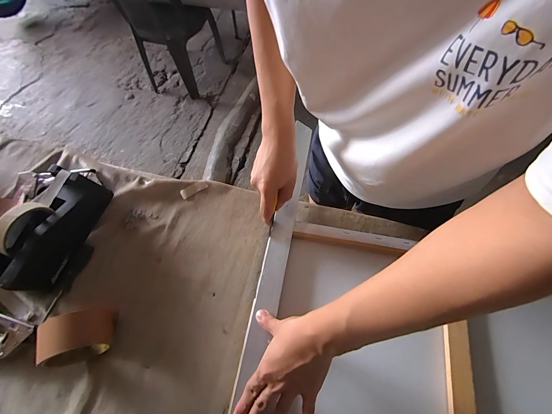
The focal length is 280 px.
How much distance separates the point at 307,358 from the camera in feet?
1.051

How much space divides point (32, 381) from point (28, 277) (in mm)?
152

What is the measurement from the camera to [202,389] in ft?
1.322

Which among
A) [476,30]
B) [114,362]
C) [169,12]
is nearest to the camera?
[476,30]

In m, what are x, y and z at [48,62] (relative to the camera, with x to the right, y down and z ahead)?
(-1.672, -1.057, 2.050)

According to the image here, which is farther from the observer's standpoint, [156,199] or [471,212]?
[156,199]

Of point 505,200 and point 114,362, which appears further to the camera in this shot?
point 114,362

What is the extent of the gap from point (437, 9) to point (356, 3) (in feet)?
0.163

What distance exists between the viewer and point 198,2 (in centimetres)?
149.8

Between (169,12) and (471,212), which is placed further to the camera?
(169,12)

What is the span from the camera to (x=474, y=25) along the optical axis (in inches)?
6.21

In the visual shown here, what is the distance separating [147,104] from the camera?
1.807 metres

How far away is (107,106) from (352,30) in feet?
6.731

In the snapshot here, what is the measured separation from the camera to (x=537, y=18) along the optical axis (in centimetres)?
13.1

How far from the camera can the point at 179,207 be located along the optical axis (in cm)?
54.8

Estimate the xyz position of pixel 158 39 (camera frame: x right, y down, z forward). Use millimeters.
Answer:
(-627, -892, 1486)

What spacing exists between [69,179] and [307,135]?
442mm

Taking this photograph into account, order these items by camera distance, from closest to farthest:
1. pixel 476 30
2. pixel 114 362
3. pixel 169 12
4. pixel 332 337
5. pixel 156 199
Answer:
pixel 476 30 → pixel 332 337 → pixel 114 362 → pixel 156 199 → pixel 169 12

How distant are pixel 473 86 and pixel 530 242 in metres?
0.106

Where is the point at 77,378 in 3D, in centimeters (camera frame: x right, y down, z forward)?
(-29.8, 25.8, 41.9)

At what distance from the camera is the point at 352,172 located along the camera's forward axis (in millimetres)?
415

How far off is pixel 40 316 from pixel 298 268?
1.424 ft

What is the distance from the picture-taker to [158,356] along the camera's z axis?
0.425 meters
